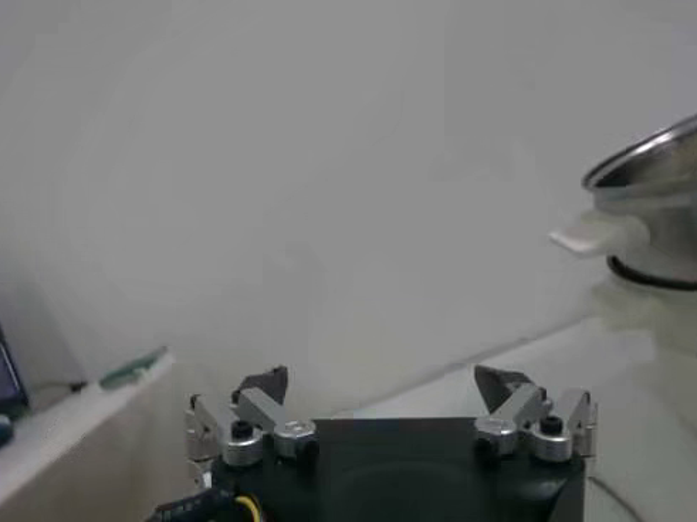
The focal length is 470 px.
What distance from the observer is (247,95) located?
2.109 ft

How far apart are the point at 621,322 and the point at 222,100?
55.7cm

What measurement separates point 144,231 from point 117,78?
21.7 centimetres

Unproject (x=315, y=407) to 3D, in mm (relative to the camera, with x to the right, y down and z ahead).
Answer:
(-50, 225, 715)

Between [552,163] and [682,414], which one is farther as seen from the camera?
[552,163]

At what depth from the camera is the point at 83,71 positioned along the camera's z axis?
66.1 cm

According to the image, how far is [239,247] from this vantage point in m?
0.685

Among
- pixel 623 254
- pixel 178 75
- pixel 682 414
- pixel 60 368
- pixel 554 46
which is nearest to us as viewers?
pixel 623 254

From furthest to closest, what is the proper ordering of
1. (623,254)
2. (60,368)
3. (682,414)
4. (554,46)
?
(60,368) → (554,46) → (682,414) → (623,254)

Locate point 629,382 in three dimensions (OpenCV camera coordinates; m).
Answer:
(0.289, 0.125, 0.468)

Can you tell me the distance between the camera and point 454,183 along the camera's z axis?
63.4 centimetres

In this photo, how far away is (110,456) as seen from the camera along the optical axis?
2.524 ft

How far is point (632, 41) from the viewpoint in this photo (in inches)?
22.68

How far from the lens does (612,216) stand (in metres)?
0.314

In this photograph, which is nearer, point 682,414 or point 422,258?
point 682,414

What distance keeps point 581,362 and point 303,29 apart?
0.549m

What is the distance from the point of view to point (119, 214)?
69.6 cm

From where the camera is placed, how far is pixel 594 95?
593 millimetres

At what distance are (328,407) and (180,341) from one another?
0.817 feet

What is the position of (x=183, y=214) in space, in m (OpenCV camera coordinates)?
(-0.240, -0.067, 0.685)

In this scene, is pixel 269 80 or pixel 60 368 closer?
pixel 269 80

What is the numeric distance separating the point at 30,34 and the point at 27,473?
0.592 m

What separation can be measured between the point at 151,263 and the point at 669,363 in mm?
652
